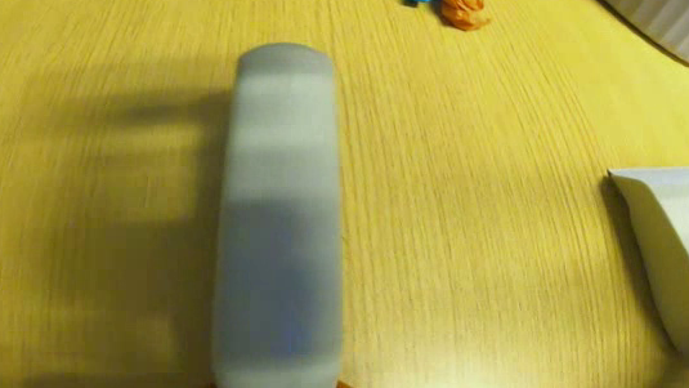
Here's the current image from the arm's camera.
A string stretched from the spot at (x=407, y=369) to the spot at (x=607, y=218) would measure 14 cm.
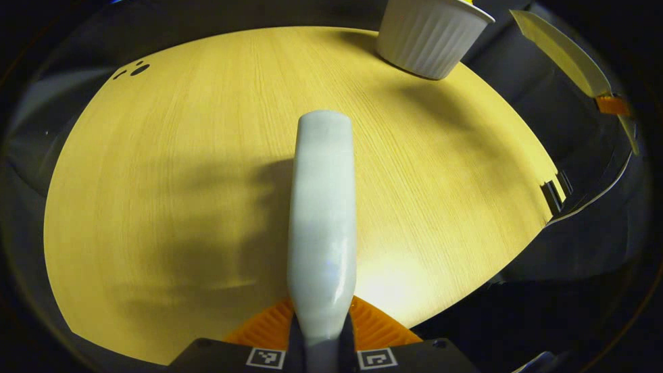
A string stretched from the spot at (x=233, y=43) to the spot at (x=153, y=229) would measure 49 cm.
